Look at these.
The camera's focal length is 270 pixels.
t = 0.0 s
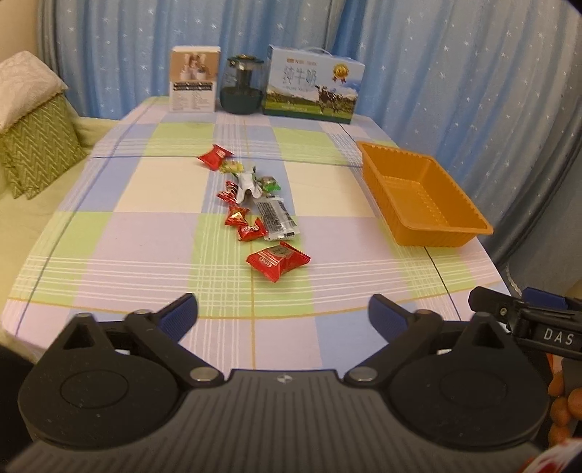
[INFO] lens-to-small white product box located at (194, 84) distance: 635 millimeters
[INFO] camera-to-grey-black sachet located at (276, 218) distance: 384 millimeters
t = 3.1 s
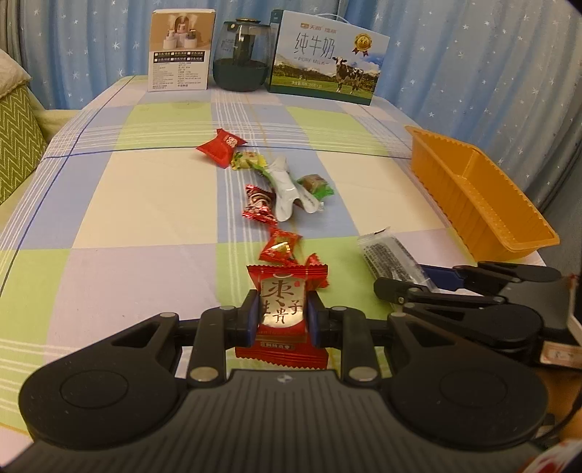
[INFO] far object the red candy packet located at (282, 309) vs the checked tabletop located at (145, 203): The checked tabletop
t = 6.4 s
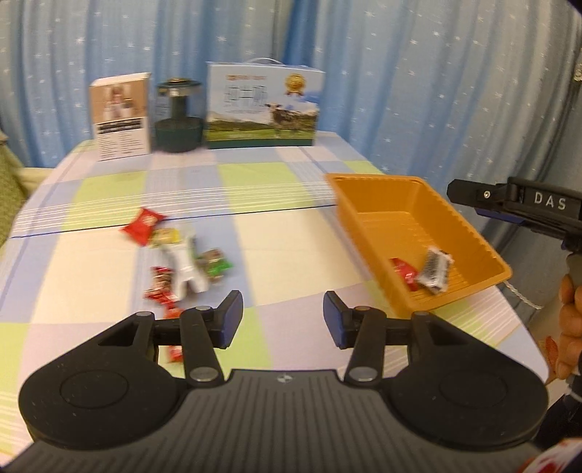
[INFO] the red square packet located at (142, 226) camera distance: 349 millimeters
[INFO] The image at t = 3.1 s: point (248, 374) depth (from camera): 60 millimeters
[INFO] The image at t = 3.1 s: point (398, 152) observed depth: 460 millimeters
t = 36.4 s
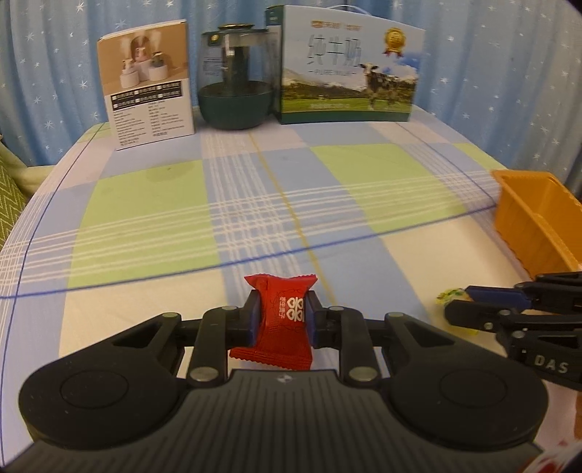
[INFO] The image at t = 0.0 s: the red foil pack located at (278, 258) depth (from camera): 315 millimeters
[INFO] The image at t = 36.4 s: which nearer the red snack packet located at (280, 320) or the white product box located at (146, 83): The red snack packet
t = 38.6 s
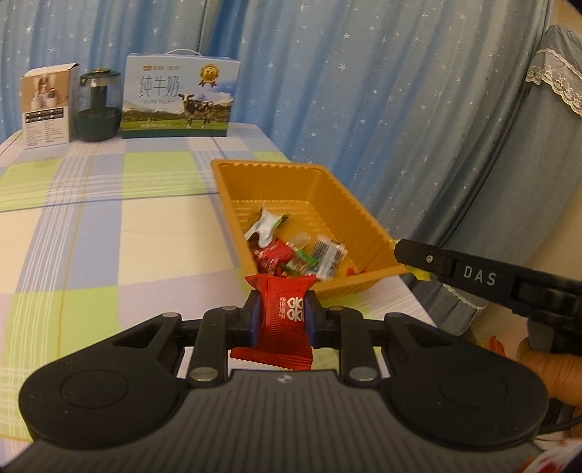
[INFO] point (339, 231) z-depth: 436 millimeters
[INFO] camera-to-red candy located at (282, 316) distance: 133 millimeters
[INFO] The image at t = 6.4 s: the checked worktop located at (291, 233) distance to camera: 408 millimeters
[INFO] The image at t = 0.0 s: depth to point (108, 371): 52 millimeters
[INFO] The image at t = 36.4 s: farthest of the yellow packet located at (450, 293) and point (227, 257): Point (227, 257)
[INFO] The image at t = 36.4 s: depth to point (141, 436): 36 millimeters
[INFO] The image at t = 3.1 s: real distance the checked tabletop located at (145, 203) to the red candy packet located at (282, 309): 200 millimeters
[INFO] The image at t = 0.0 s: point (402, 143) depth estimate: 1001 millimeters
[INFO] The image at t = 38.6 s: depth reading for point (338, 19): 659 millimeters
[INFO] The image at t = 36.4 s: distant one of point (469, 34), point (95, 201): Point (469, 34)
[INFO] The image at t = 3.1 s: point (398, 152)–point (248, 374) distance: 491 millimeters
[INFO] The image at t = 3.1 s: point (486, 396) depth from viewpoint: 42 millimeters
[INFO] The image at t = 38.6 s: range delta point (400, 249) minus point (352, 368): 131 millimeters
